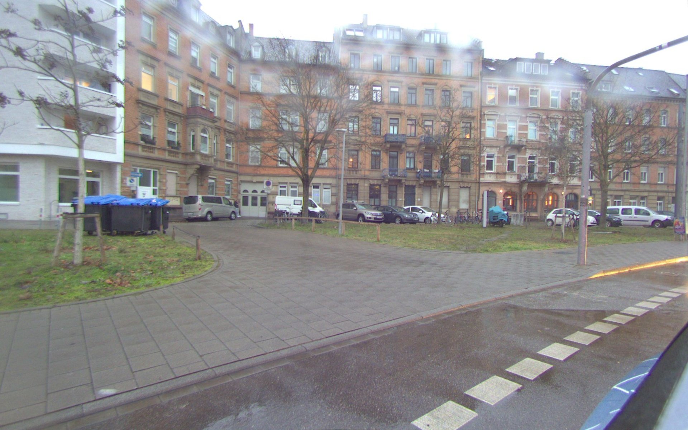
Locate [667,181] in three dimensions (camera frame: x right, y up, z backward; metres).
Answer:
(39.19, 3.33, -42.48)

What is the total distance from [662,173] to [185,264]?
54.9 metres

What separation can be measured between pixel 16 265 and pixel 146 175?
70.3ft

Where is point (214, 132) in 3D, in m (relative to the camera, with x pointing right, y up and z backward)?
(-11.11, 6.72, -31.54)

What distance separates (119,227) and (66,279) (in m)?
8.50

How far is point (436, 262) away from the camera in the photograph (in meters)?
9.16

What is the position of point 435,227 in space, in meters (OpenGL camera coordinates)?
(5.91, -1.01, -21.97)

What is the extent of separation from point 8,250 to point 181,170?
844 inches

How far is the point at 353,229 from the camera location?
1992 centimetres

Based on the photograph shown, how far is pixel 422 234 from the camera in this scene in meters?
17.4

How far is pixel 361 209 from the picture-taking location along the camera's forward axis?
83.4ft

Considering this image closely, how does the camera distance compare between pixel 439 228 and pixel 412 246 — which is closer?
pixel 412 246

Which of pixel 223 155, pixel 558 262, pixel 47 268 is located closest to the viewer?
pixel 47 268

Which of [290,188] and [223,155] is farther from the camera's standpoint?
[290,188]

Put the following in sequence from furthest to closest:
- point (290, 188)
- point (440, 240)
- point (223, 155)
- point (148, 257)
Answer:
1. point (290, 188)
2. point (223, 155)
3. point (440, 240)
4. point (148, 257)

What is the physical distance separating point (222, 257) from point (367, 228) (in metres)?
12.2

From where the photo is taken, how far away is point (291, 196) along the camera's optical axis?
33.6 meters

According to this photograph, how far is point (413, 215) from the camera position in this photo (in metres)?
25.3

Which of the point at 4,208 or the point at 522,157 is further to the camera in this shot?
the point at 522,157

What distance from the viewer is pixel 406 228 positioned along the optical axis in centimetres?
2132

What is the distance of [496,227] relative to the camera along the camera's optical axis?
23.3 metres

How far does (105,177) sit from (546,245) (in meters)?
26.8

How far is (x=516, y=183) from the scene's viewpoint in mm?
40352
